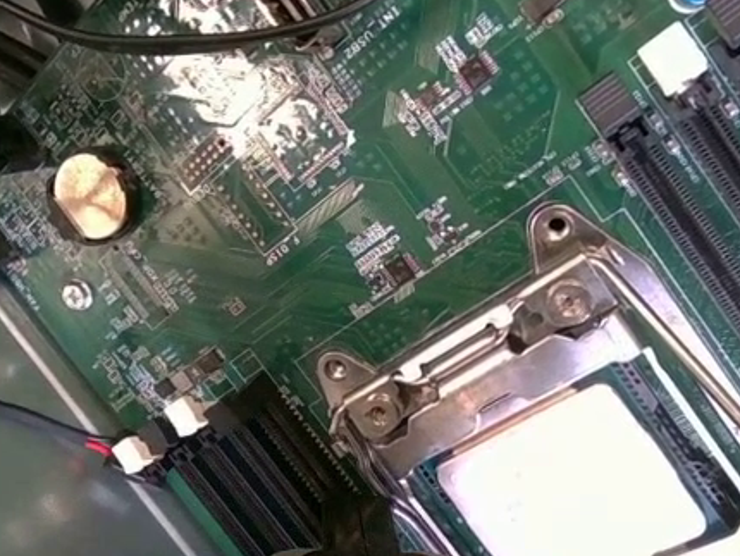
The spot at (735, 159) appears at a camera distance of 0.120m.
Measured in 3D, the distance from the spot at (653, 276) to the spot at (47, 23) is 0.118m.
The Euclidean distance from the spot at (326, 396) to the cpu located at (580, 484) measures 0.058m.
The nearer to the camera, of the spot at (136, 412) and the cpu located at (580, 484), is the cpu located at (580, 484).
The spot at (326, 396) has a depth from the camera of 0.157m.
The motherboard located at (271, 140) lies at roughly 0.146m from the camera.
